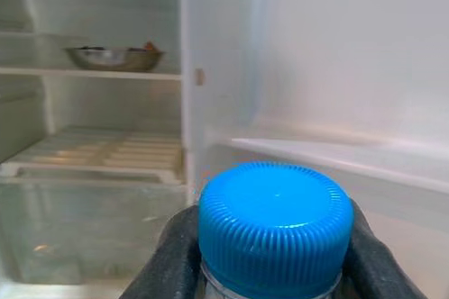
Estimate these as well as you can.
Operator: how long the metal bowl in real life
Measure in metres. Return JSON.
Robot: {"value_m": 0.128}
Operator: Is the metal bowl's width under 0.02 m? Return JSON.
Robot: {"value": false}
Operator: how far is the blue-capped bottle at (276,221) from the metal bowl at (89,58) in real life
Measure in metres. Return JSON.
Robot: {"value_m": 0.558}
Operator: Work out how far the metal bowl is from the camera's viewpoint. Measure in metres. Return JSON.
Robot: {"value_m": 0.529}
